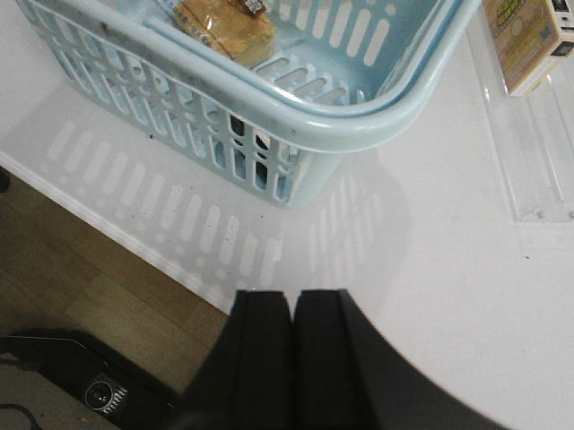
Pixel (201, 51) nearer to the lens than pixel (364, 33)?
A. Yes B. No
A
How far into the scene is pixel (376, 254), counting from the camera?
A. 24.3 inches B. 15.2 inches
B
From where this photo was taken, how far away is pixel (540, 283)?
A. 8.3 inches B. 28.6 inches C. 4.5 inches D. 15.4 inches
D
From the camera's point of view, which is nearer: pixel (449, 28) or pixel (227, 212)?
A. pixel (449, 28) B. pixel (227, 212)
A
Could you tell me how far apart pixel (227, 212) and pixel (540, 283) really are?
A. 11.1 inches B. 24.2 inches
A
What's the distance from my viewpoint to pixel (451, 324)?
A. 7.2 inches B. 14.5 inches
B
what's the real distance pixel (364, 33) to pixel (449, 28)
A. 7.0 inches B. 4.6 inches
A
